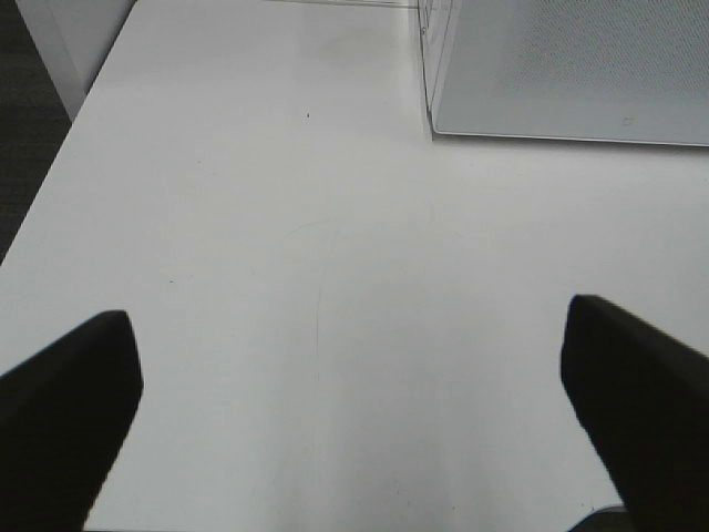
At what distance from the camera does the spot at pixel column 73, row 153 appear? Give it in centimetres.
The spot at pixel column 73, row 153 sits about 52.5 cm away.
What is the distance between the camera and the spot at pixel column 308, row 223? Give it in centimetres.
48.3 cm or so.
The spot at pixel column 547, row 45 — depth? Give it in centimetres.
The camera is 45.8 cm from the spot at pixel column 547, row 45.
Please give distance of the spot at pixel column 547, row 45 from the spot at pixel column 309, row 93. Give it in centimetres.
That's roughly 25.2 cm.
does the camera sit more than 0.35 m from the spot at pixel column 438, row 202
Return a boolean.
True
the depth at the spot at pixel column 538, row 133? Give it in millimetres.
I'd estimate 538 mm.
